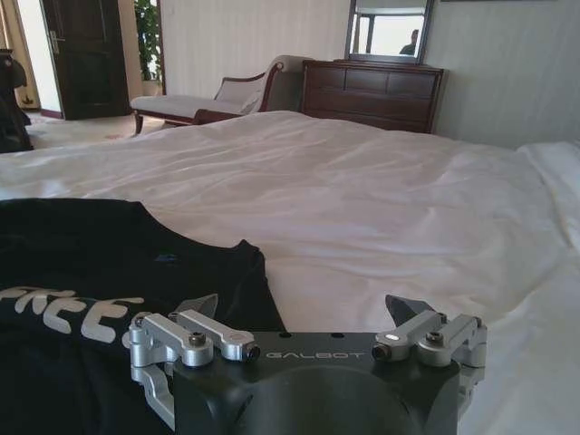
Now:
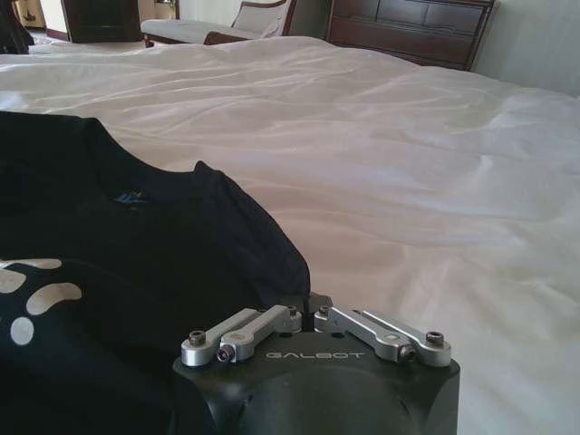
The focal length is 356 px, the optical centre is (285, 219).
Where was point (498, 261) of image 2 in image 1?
[436, 284]
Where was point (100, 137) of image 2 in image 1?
[140, 214]
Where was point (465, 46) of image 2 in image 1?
[424, 107]
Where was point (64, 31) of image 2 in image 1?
[58, 110]
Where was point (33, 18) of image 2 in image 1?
[31, 101]
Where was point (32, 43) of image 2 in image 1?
[28, 123]
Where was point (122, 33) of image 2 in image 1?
[113, 109]
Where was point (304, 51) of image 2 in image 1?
[283, 124]
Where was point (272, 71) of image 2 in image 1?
[258, 146]
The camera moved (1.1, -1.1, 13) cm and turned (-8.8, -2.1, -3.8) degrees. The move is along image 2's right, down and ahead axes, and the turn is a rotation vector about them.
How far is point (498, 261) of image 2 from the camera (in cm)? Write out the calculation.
Match in image 1: (436, 284)
Lens distortion: small
Without the rotation = (436, 284) rotated by (8.8, 2.1, 3.8) degrees = (446, 239)
Disparity in x = 446 − 498 = -52 px
Pixels from centre = 446 − 285 = 161 px
Depth = (focal length × move right − pixels from centre × move ahead) / disparity = (356 × 1.1 − 161 × 13) / (-52) = (391.6 − 2093) / (-52) = -1701.4 / (-52) = 32.7 cm
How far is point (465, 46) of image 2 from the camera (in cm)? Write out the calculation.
Match in image 1: (424, 107)
Lens distortion: small
Without the rotation = (424, 107) rotated by (8.8, 2.1, 3.8) degrees = (458, 52)
Disparity in x = 458 − 465 = -7 px, too small to triangulate
Estimated depth ≈ 238.8 cm
